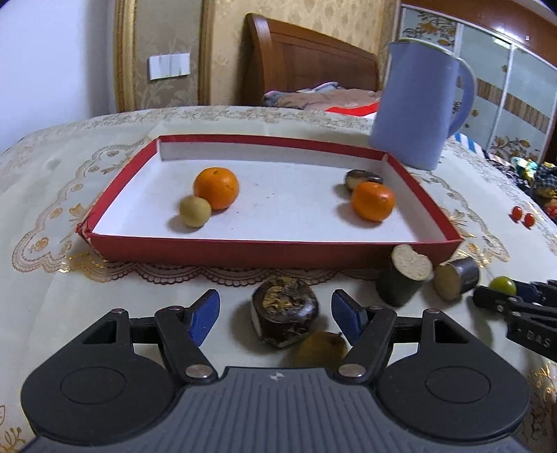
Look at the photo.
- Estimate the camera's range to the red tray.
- around 6.8 inches
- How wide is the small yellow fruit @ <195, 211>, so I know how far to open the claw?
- around 1.1 inches
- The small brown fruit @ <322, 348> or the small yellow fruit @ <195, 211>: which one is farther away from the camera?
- the small yellow fruit
